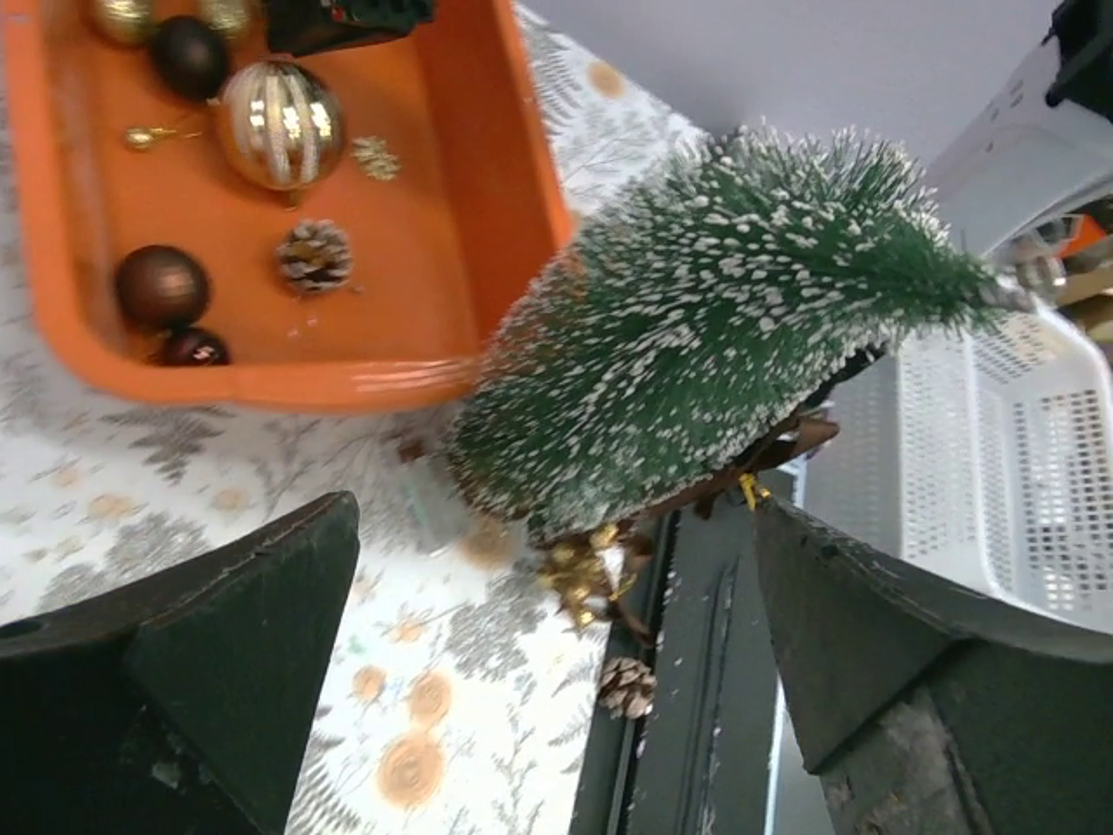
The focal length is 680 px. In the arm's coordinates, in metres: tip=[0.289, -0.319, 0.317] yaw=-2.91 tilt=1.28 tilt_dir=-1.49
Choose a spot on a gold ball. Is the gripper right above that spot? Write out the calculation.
Gold ball: pixel (280, 120)
Going straight down, the gripper lands at: (320, 621)
Gap right in the image ~ -0.074 m
Gap up in the image ~ 0.273 m
Image right, in the arm's axes = (cos(yaw), sin(yaw)) = (cos(-2.91), sin(-2.91)) = (-0.973, -0.230)
Image up, in the arm's axes = (-sin(yaw), cos(yaw)) = (0.230, -0.973)
Move = gap right * image right + gap up * image up = -0.074 * (-0.973, -0.230) + 0.273 * (0.230, -0.973) = (0.135, -0.249) m
Goal = tip + move = (0.289, -0.319) + (0.135, -0.249) = (0.424, -0.568) m
Distance to move = sqrt(0.135**2 + (-0.249)**2) = 0.283 m
Lined up (within 0.02 m)? 0.283 >= 0.02, so no
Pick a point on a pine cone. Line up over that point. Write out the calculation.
Pine cone: pixel (628, 682)
Going straight down, the gripper lands at: (320, 621)
Gap right in the image ~ 0.207 m
Gap up in the image ~ -0.030 m
Image right, in the arm's axes = (cos(yaw), sin(yaw)) = (cos(-2.91), sin(-2.91)) = (-0.973, -0.230)
Image up, in the arm's axes = (-sin(yaw), cos(yaw)) = (0.230, -0.973)
Move = gap right * image right + gap up * image up = 0.207 * (-0.973, -0.230) + (-0.030) * (0.230, -0.973) = (-0.208, -0.018) m
Goal = tip + move = (0.289, -0.319) + (-0.208, -0.018) = (0.081, -0.337) m
Distance to move = sqrt((-0.208)**2 + (-0.018)**2) = 0.209 m
Lined up to begin with (within 0.02 m)? 0.209 >= 0.02, so no
